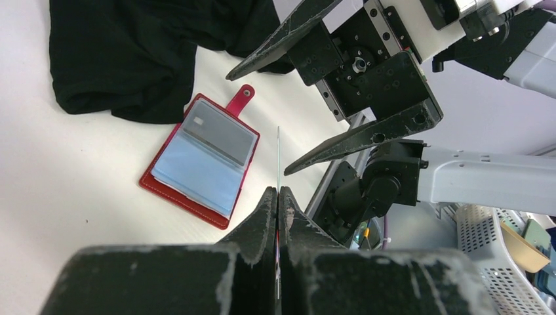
what is distance of the surface at (280, 207) to the camera
Options: 112 mm | 195 mm | 340 mm
112 mm
Which of the two, the surface at (187, 14) or the surface at (489, 222), is further from the camera?
Options: the surface at (187, 14) | the surface at (489, 222)
the surface at (489, 222)
Which of the surface at (495, 14) or the surface at (347, 157) is the shorter distance from the camera?
Options: the surface at (495, 14) | the surface at (347, 157)
the surface at (495, 14)
